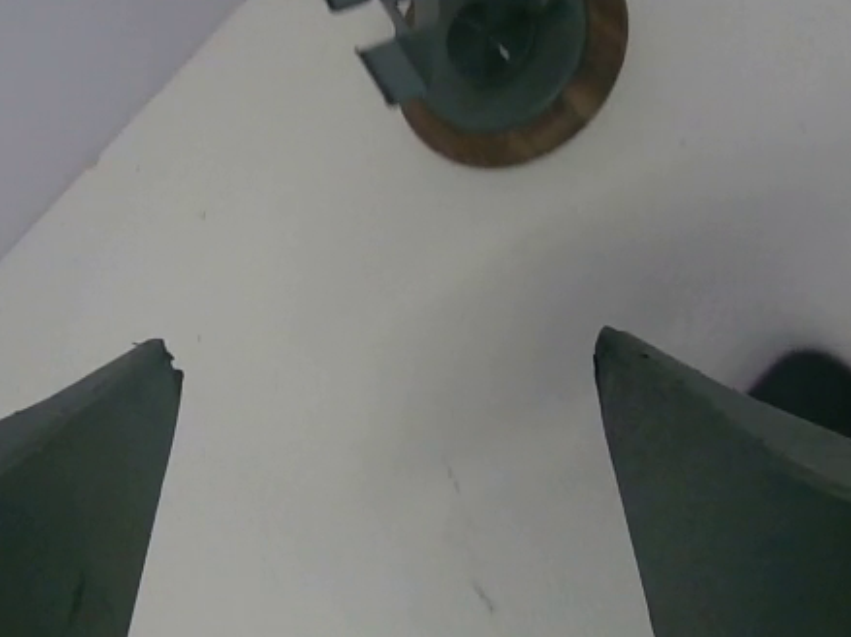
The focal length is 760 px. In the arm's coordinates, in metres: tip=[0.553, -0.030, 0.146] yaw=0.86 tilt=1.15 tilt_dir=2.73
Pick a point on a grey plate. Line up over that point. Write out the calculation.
Grey plate: pixel (518, 43)
Where the gripper would land: (603, 372)
Error right in the image ≈ -0.021 m
Error up in the image ≈ 0.121 m
Image right, in the arm's axes = (cos(yaw), sin(yaw)) = (cos(0.86), sin(0.86)) = (0.652, 0.758)
Image up, in the arm's axes = (-sin(yaw), cos(yaw)) = (-0.758, 0.652)
Move = error right * image right + error up * image up = -0.021 * (0.652, 0.758) + 0.121 * (-0.758, 0.652) = (-0.105, 0.063) m
New position = tip + move = (0.553, -0.030) + (-0.105, 0.063) = (0.448, 0.033) m
Length of the move = sqrt((-0.105)^2 + 0.063^2) = 0.122 m
Lined up before moving (within 0.02 m)? 0.122 >= 0.02, so no
